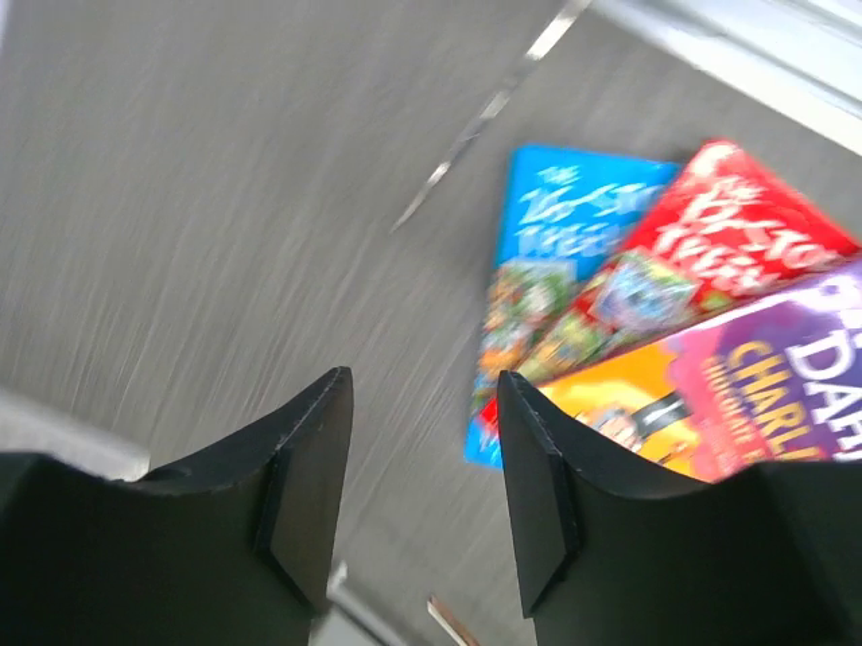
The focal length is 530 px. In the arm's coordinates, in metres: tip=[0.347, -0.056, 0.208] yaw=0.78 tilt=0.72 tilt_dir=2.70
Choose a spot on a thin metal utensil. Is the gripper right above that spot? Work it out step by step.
Thin metal utensil: at (507, 88)
Spot straight below the gripper: (512, 296)
Gap right in the picture ≈ -0.011 m
Gap up in the picture ≈ 0.120 m
Picture right, in the arm's axes = (cos(yaw), sin(yaw)) = (cos(0.78), sin(0.78)) = (0.711, 0.703)
Picture up, in the arm's axes = (-sin(yaw), cos(yaw)) = (-0.703, 0.711)
Move = gap right · picture right + gap up · picture up = -0.011 · (0.711, 0.703) + 0.120 · (-0.703, 0.711) = (-0.092, 0.078) m
New position = tip + move = (0.347, -0.056) + (-0.092, 0.078) = (0.255, 0.022) m
Distance to move = √((-0.092)² + 0.078²) = 0.121 m
Lined up (within 0.02 m)? 0.121 ≥ 0.02, so no
